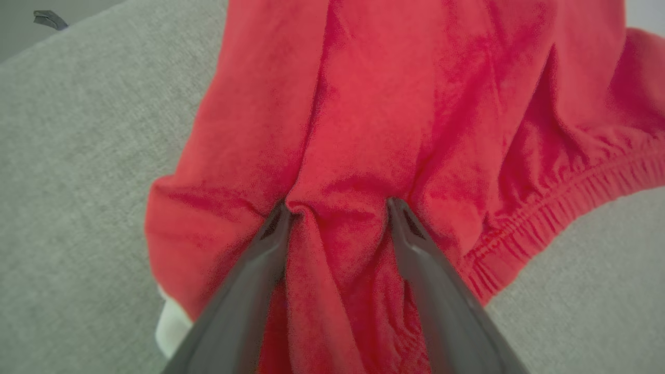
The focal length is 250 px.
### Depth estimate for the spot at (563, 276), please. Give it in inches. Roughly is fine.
4 in.

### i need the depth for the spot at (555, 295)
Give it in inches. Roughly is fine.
I'd estimate 4 in.

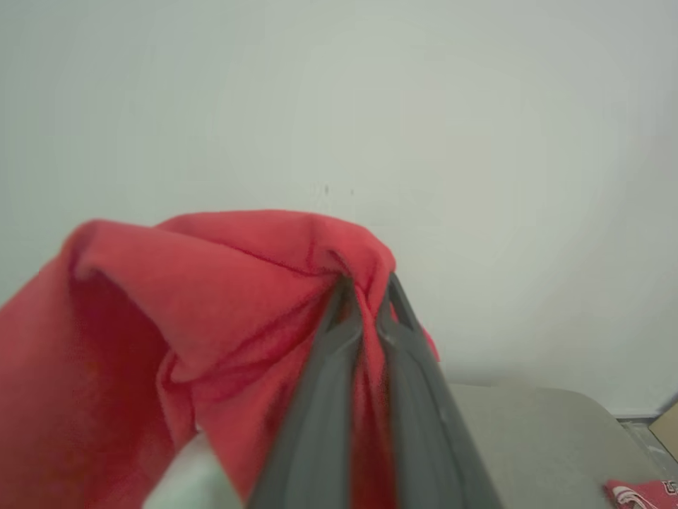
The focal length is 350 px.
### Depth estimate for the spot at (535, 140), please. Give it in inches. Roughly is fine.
21 in.

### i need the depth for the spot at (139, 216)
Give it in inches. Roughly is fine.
I'd estimate 18 in.

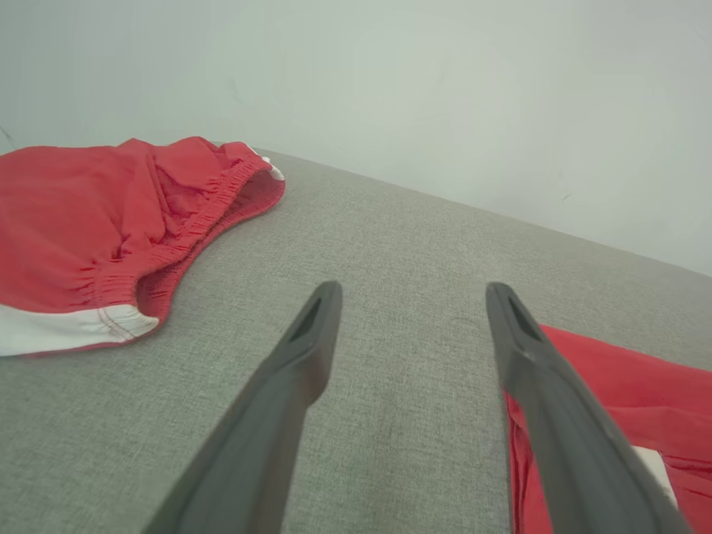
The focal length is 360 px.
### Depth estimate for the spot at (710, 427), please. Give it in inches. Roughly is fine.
7 in.

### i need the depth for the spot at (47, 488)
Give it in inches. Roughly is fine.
I'd estimate 6 in.

